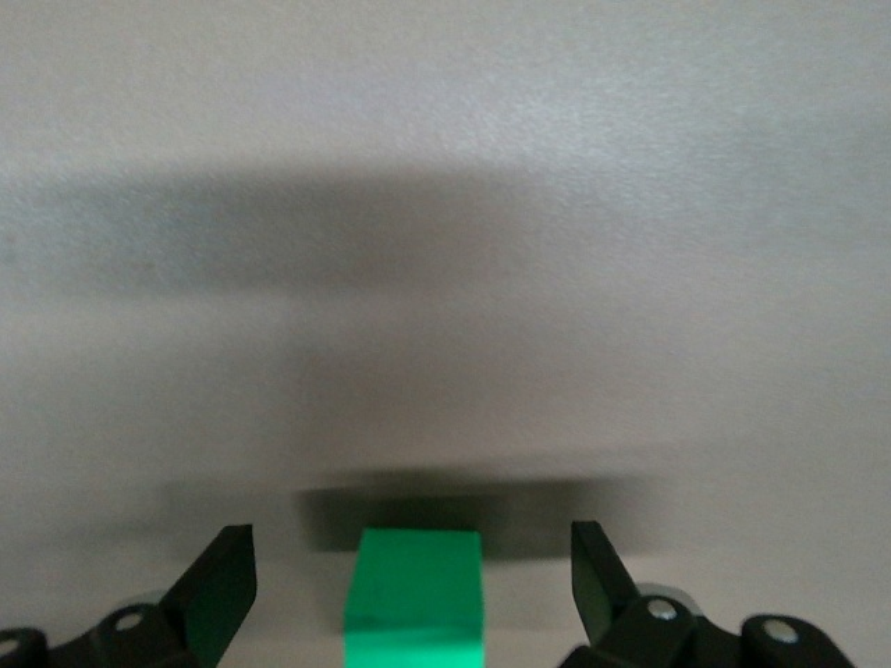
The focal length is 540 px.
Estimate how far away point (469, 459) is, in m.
0.15
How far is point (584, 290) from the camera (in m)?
0.14
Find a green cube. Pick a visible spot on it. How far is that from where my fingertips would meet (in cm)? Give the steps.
Where the fingertips would meet: at (413, 532), depth ≈ 16.4 cm
Green cube: at (412, 615), depth ≈ 12.6 cm
Ahead = object depth − fingertip depth = 12.6 − 16.4 = -3.8 cm
Right of the fingertips ≈ 0.2 cm
Down from the fingertips ≈ 0.6 cm
Distance = √(ahead² + right² + down²) = √((-3.8)² + 0.2² + 0.6²) = 3.9 cm
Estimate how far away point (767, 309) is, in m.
0.14
